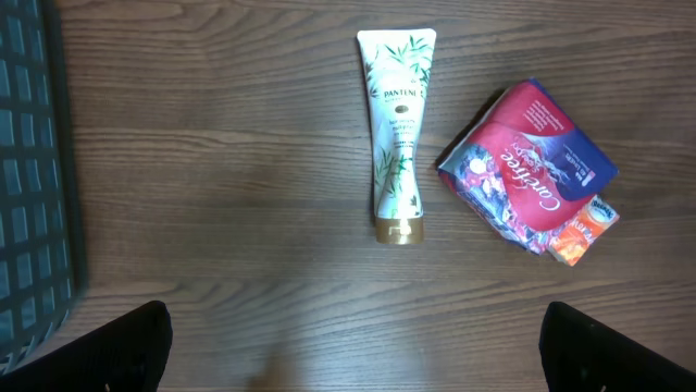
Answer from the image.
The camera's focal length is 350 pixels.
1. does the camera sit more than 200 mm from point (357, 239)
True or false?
true
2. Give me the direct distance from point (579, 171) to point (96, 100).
473 mm
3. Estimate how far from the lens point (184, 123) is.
361 mm
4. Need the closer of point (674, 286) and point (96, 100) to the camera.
point (96, 100)
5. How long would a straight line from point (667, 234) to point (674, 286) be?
66 mm
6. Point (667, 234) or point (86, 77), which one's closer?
point (86, 77)
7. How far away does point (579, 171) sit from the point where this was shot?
321 mm
